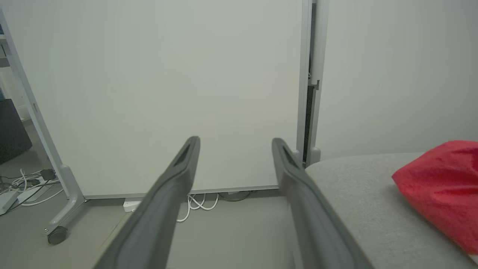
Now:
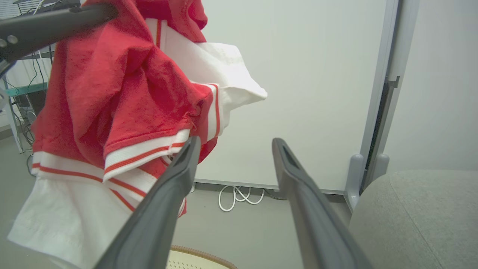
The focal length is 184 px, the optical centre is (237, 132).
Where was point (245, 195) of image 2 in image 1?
[200, 203]
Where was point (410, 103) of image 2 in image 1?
[331, 102]
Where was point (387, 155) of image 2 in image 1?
[318, 148]
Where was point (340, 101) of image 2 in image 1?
[274, 104]
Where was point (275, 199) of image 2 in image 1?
[229, 201]
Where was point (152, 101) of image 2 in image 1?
moved
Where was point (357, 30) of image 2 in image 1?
[280, 41]
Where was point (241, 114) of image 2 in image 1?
[186, 123]
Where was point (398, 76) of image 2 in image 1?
[318, 80]
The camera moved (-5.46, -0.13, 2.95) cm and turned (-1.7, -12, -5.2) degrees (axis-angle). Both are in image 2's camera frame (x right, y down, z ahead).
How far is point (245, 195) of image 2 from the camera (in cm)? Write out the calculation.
Same point in image 1: (200, 203)
Lens distortion: small
Without the rotation = (200, 203) rotated by (1.7, 12, 5.2) degrees = (233, 193)
Parallax in x = 233 - 245 = -12 px
Pixels from centre = 233 - 237 = -4 px
Depth = (focal length × move right - pixels from centre × move ahead) / parallax = (184 × (-5.46) - (-4) × 2.95) / (-12) = (-1004.64 - (-11.8)) / (-12) = -992.84 / (-12) = 82.7 cm
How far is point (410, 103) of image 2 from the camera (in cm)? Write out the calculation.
Same point in image 1: (331, 102)
Lens distortion: too large to triangulate
Depth ≈ 53.1 cm
